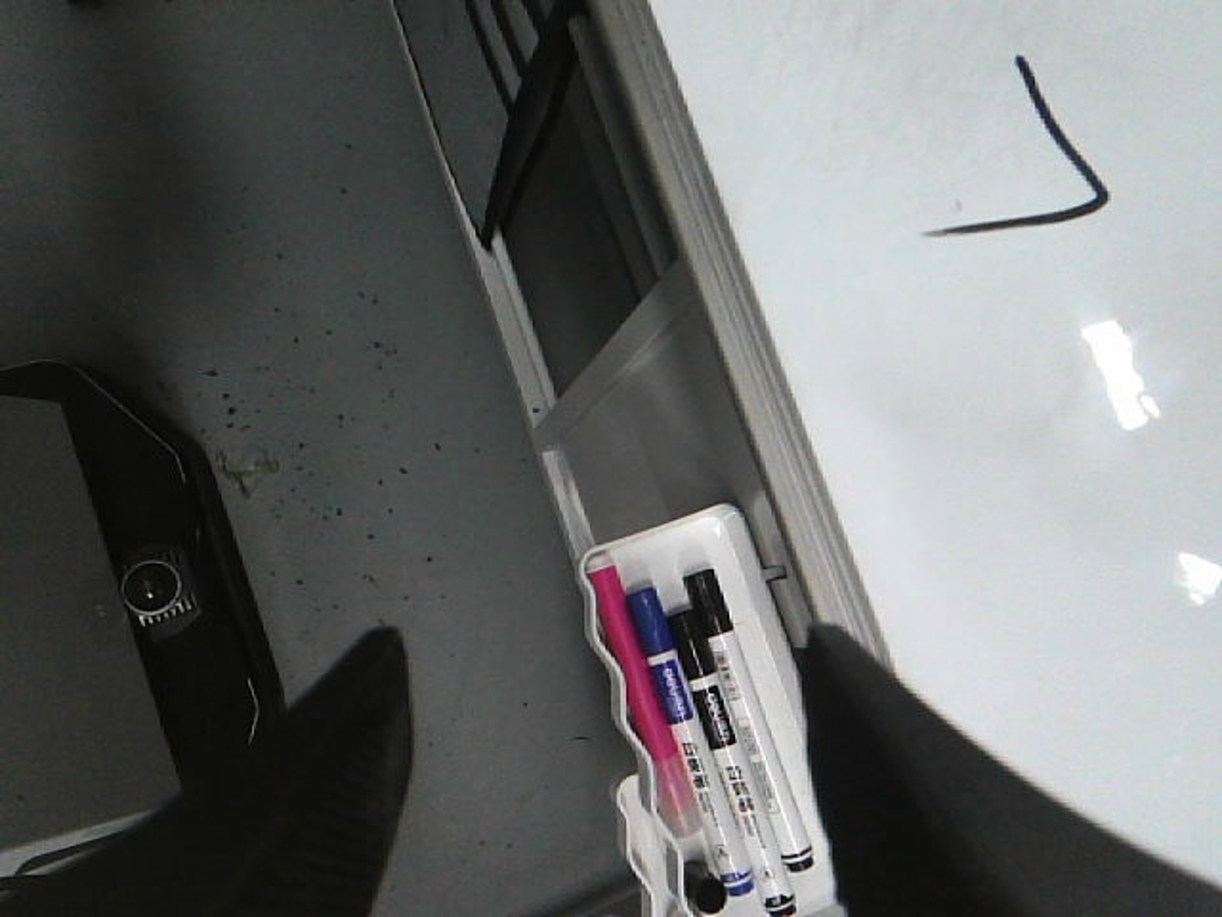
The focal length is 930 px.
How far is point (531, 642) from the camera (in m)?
1.09
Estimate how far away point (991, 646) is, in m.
0.28
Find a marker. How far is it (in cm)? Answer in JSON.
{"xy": [701, 583], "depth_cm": 45.5}
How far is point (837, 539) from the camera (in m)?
0.30
